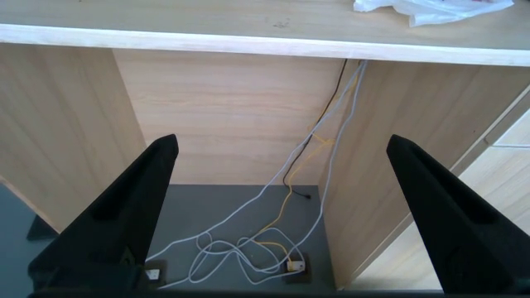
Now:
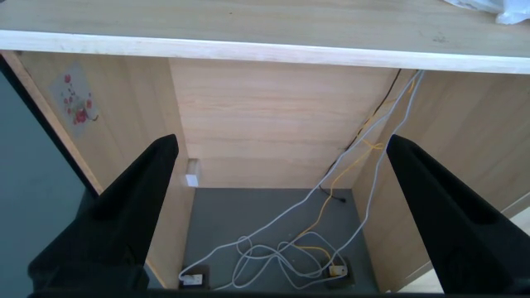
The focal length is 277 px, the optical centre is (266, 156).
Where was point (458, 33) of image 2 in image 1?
[289, 15]
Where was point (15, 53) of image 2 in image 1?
out of view
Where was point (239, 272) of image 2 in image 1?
[196, 267]
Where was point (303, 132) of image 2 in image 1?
[259, 128]
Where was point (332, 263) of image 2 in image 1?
[288, 258]
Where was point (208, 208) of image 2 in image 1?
[171, 203]
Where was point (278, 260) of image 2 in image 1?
[236, 255]
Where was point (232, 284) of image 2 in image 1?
[188, 279]
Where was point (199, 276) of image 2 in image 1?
[157, 271]
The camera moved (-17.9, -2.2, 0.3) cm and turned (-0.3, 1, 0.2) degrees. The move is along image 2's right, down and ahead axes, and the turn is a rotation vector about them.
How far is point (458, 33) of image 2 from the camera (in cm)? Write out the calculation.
Same point in image 1: (289, 15)
Lens distortion: small
Corrected for the turn = (289, 15) rotated by (0.3, -1, -0.2) degrees = (284, 13)
Shift in x = 284 - 458 = -174 px
Pixels from centre = 284 - 266 = 18 px
Depth = (focal length * move right - pixels from centre * move ahead) / shift = (277 * (-17.9) - 18 * 0.3) / (-174) = (-4958.3 - 5.4) / (-174) = -4963.7 / (-174) = 28.5 cm
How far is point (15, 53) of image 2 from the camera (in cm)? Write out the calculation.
Same point in image 1: out of view, so can't triangulate
Depth by eye ≈ 26.0 cm
